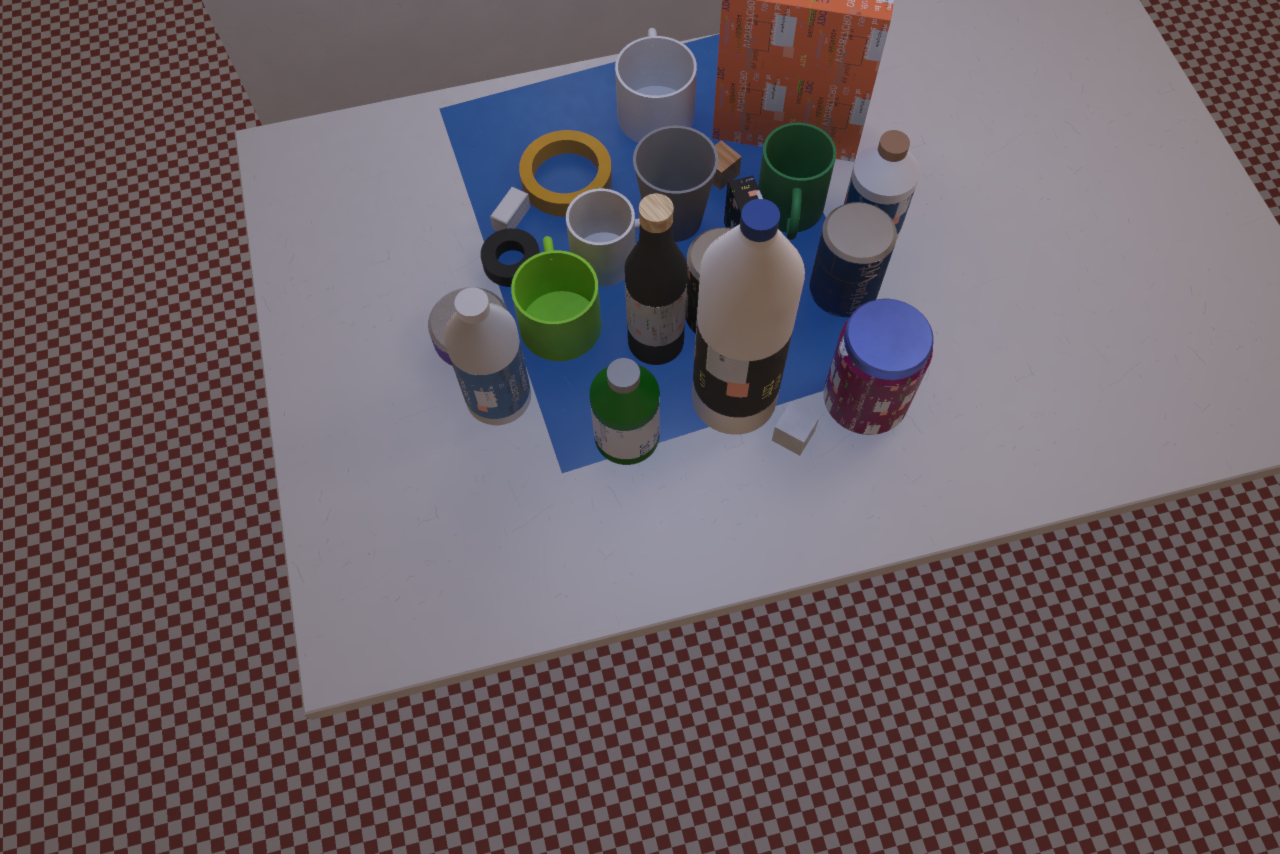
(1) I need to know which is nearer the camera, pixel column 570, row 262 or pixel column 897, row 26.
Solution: pixel column 570, row 262
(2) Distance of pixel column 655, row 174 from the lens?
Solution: ~46.8 in
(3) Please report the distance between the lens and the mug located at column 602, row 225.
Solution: ~47.1 in
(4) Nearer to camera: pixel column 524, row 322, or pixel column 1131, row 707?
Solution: pixel column 524, row 322
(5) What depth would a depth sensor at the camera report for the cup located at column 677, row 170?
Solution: ~47.0 in
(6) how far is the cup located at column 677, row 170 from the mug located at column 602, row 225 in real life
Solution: ~4.0 in
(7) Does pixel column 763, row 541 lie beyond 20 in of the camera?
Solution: yep
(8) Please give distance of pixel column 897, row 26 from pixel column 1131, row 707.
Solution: ~41.6 in
